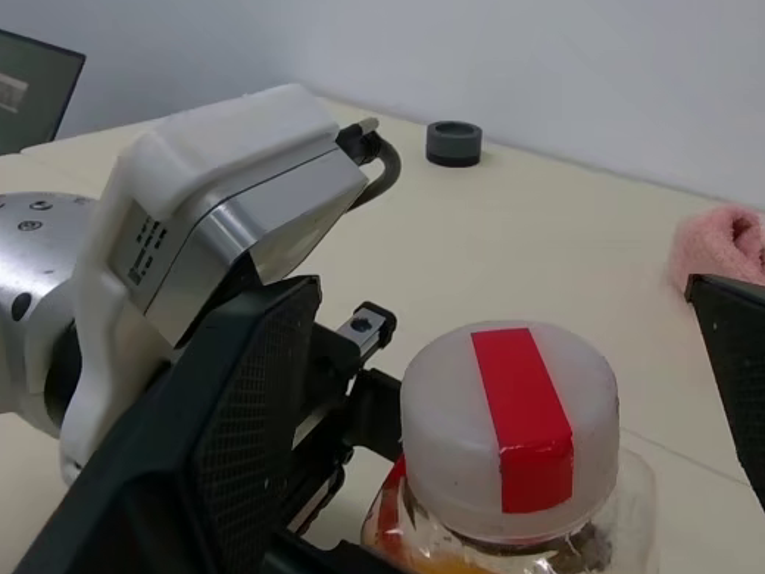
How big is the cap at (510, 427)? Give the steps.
Actual size ≈ 3.9 cm
Edge pixels: (506, 323), (515, 541)
Apparent size = √((515 − 506)² + (541 − 323)²) = 218 px
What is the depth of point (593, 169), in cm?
68.1
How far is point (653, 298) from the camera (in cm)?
44.5
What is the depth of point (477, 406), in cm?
9.8
